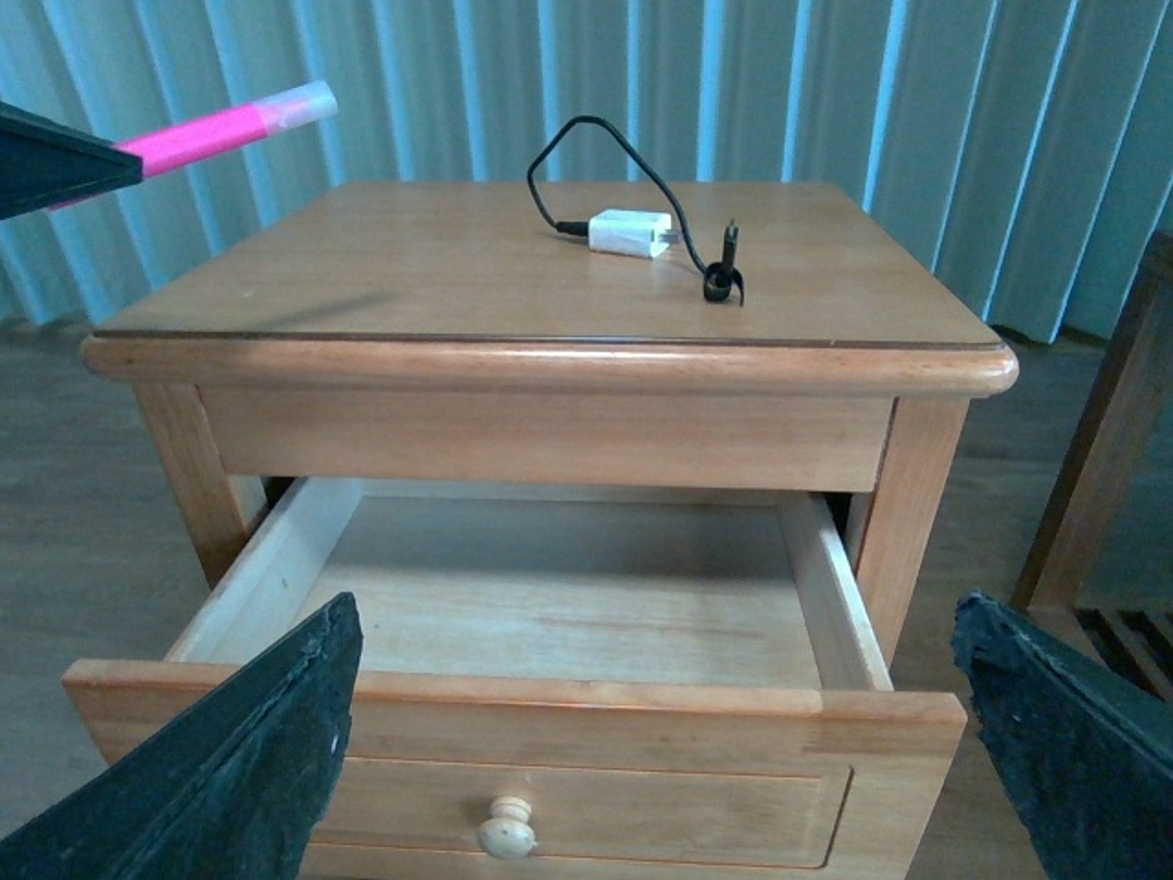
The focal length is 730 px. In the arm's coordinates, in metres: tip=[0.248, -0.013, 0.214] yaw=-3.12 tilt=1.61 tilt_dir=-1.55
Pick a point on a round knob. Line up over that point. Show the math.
Round knob: pixel (506, 835)
Where the gripper would land: below the image
Gap right in the image ≈ -0.050 m
Gap up in the image ≈ 0.115 m
Image right, in the arm's axes = (cos(yaw), sin(yaw)) = (cos(-3.12), sin(-3.12)) = (-1.000, -0.022)
Image up, in the arm's axes = (-sin(yaw), cos(yaw)) = (0.022, -1.000)
Move = gap right × image right + gap up × image up = -0.050 × (-1.000, -0.022) + 0.115 × (0.022, -1.000) = (0.053, -0.114) m
Goal = tip + move = (0.248, -0.013) + (0.053, -0.114) = (0.301, -0.127) m
Distance to move = √(0.053² + (-0.114)²) = 0.126 m
Already lined up (within 0.02 m)? 0.126 ≥ 0.02, so no
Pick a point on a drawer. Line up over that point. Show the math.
Drawer: pixel (649, 664)
Where the gripper would land: below the image
Gap right in the image ≈ 0.020 m
Gap up in the image ≈ 0.247 m
Image right, in the arm's axes = (cos(yaw), sin(yaw)) = (cos(-3.12), sin(-3.12)) = (-1.000, -0.022)
Image up, in the arm's axes = (-sin(yaw), cos(yaw)) = (0.022, -1.000)
Move = gap right × image right + gap up × image up = 0.020 × (-1.000, -0.022) + 0.247 × (0.022, -1.000) = (-0.015, -0.247) m
Goal = tip + move = (0.248, -0.013) + (-0.015, -0.247) = (0.233, -0.260) m
Distance to move = √((-0.015)² + (-0.247)²) = 0.247 m
Already lined up (within 0.02 m)? 0.247 ≥ 0.02, so no
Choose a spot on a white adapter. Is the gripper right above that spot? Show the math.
White adapter: pixel (636, 233)
Where the gripper would land: below the image
Gap right in the image ≈ 0.022 m
Gap up in the image ≈ 0.404 m
Image right, in the arm's axes = (cos(yaw), sin(yaw)) = (cos(-3.12), sin(-3.12)) = (-1.000, -0.022)
Image up, in the arm's axes = (-sin(yaw), cos(yaw)) = (0.022, -1.000)
Move = gap right × image right + gap up × image up = 0.022 × (-1.000, -0.022) + 0.404 × (0.022, -1.000) = (-0.013, -0.404) m
Goal = tip + move = (0.248, -0.013) + (-0.013, -0.404) = (0.235, -0.417) m
Distance to move = √((-0.013)² + (-0.404)²) = 0.404 m
Lined up (within 0.02 m)? 0.404 ≥ 0.02, so no
